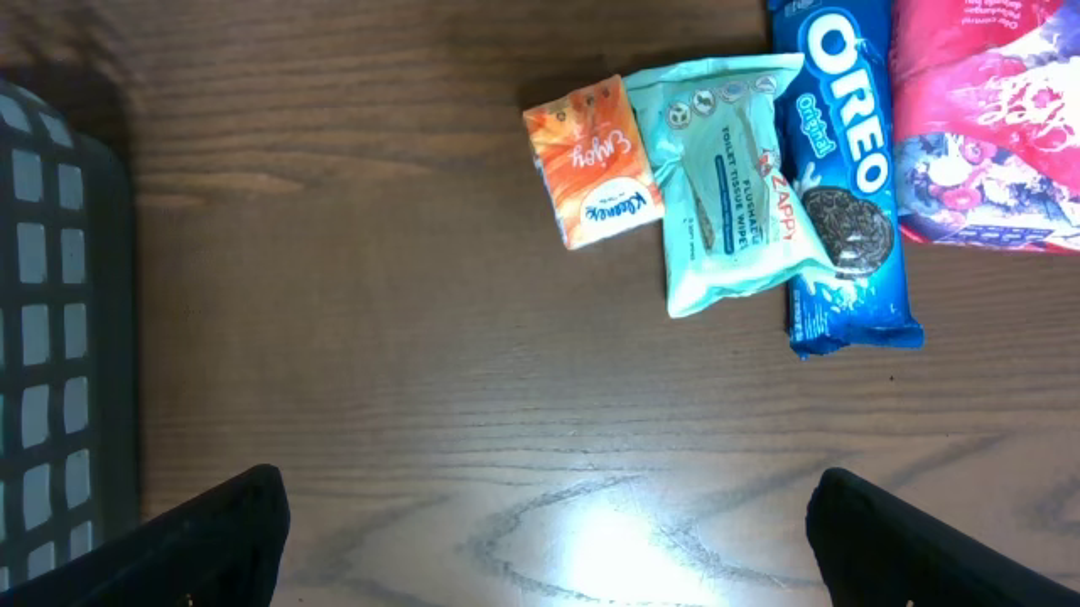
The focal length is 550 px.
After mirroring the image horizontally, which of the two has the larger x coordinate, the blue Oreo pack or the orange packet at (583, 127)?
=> The orange packet
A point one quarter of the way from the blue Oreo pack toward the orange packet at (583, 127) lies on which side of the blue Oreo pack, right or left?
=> Left
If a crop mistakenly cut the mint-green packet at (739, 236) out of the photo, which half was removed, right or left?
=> Right
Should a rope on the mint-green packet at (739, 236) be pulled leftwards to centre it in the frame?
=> Yes
